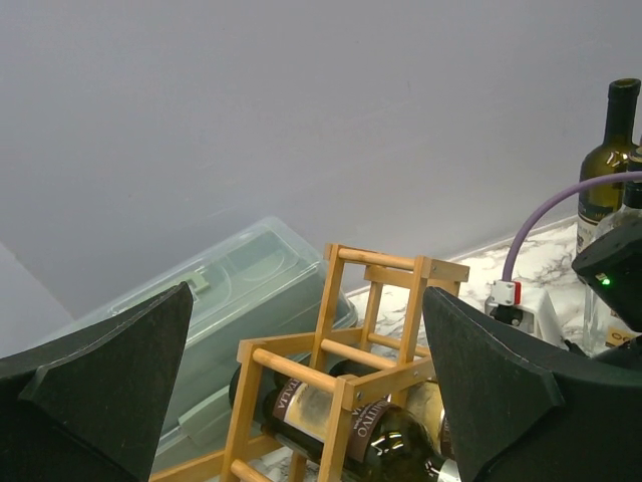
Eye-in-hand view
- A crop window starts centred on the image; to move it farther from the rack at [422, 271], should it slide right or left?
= left
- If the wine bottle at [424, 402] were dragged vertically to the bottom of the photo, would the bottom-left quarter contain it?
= no
